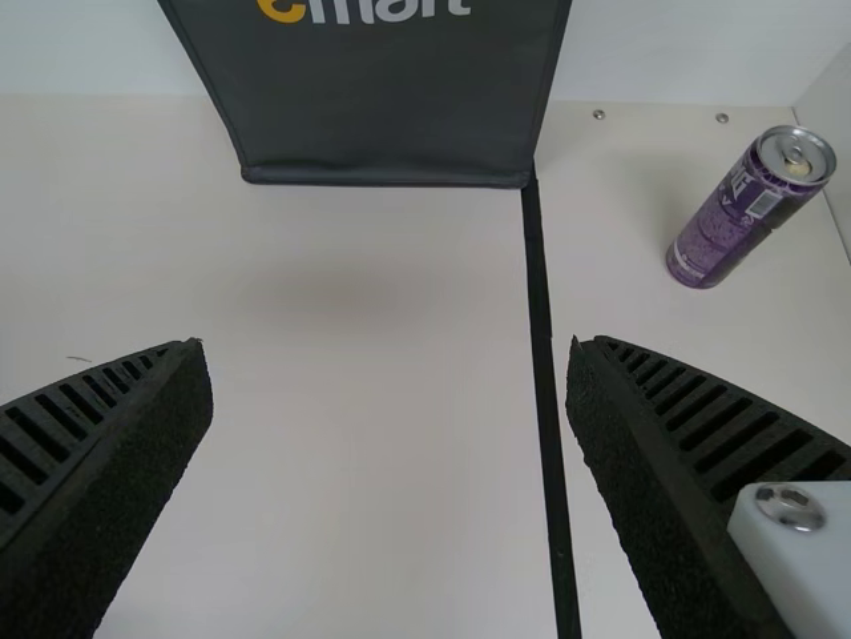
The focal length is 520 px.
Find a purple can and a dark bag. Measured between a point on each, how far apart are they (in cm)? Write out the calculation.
Purple can: pixel (725, 233), depth ≈ 42.2 cm
Dark bag: pixel (387, 112), depth ≈ 46.4 cm
Gap in the image plane ≈ 30.1 cm
Depth gap = 46.4 - 42.2 = 4.2 cm
Total distance = √(gap in the image plane² + depth gap²) = √(30.1² + 4.2²) = 30.4 cm
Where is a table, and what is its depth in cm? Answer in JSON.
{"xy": [374, 266], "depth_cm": 50.0}
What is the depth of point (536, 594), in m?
0.383
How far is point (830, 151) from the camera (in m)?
0.374
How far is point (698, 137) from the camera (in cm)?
57.7
